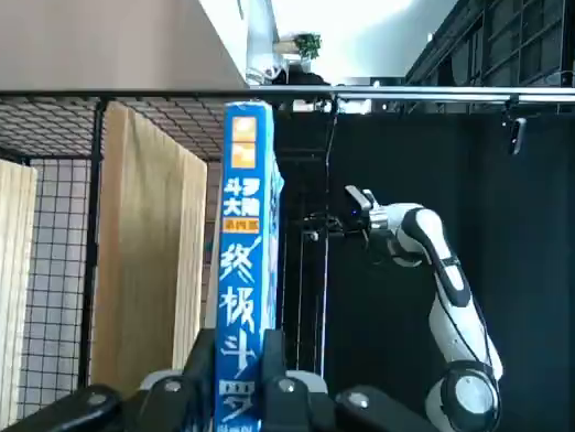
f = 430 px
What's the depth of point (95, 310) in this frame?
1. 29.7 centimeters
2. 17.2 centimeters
2
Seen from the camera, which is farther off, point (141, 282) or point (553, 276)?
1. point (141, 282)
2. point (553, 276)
2
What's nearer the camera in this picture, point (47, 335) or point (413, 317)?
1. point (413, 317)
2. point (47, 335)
2
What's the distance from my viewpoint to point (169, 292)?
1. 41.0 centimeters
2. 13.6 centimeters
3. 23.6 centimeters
3
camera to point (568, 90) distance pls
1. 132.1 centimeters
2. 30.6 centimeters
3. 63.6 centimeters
1
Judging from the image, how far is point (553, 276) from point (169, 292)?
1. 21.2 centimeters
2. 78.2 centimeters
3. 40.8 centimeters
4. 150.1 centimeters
4
